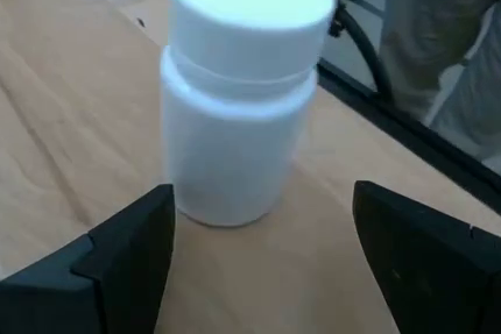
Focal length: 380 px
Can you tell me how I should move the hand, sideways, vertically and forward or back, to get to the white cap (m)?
0.00 meters to the left, then 0.05 meters up, then 0.02 meters back.
